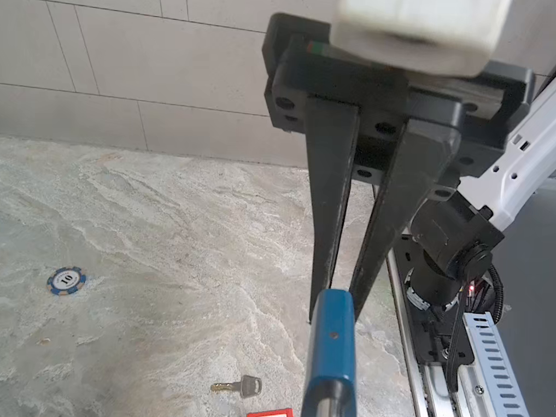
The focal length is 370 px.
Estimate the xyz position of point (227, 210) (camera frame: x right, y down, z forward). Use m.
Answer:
(-0.075, 0.008, 0.572)

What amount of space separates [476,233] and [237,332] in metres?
0.282

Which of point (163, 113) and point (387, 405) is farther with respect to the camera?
point (163, 113)

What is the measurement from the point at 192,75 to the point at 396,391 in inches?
21.53

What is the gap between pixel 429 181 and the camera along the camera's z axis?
0.431 ft

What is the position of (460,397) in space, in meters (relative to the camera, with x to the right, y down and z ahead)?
(0.207, 0.201, 0.372)

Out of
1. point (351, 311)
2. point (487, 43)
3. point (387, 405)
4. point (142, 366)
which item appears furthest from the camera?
point (142, 366)

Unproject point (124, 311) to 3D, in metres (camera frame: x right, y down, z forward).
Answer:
(-0.178, 0.116, 0.437)

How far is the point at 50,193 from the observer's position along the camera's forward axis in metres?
0.574

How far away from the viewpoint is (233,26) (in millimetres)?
609

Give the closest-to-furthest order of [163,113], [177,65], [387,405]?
[387,405]
[177,65]
[163,113]

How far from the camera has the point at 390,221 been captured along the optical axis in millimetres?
136

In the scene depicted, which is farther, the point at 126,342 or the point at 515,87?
the point at 126,342

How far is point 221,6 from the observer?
0.595m

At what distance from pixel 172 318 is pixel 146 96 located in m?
0.395

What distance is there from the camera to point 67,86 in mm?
680

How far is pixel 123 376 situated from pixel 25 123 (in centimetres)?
53.4

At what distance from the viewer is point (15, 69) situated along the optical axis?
670 mm

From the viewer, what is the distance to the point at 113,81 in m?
0.672

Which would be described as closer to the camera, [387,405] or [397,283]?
[387,405]

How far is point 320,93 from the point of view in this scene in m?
0.139

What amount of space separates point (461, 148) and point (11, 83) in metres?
0.747

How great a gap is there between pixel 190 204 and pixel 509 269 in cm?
49.2
